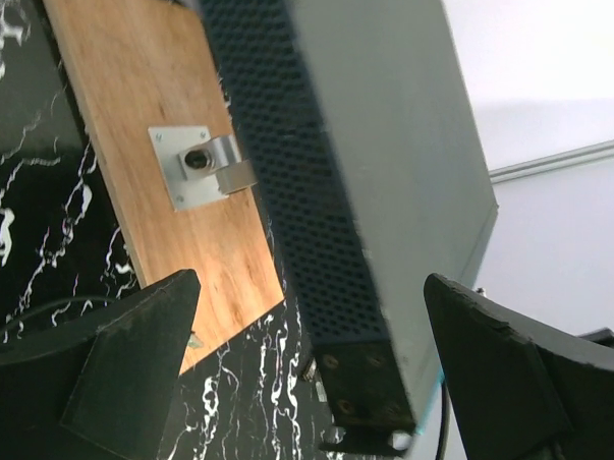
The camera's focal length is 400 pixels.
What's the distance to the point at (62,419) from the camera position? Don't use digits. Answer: Seventy-two millimetres
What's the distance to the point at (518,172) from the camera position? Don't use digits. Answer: Nine hundred sixty-two millimetres
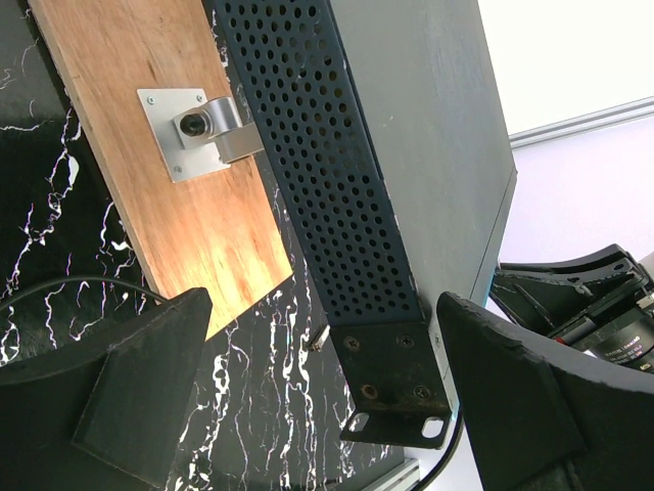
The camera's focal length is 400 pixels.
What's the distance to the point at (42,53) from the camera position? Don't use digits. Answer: Three hundred forty-three millimetres
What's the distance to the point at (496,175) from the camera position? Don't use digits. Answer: Three hundred fifty-three millimetres
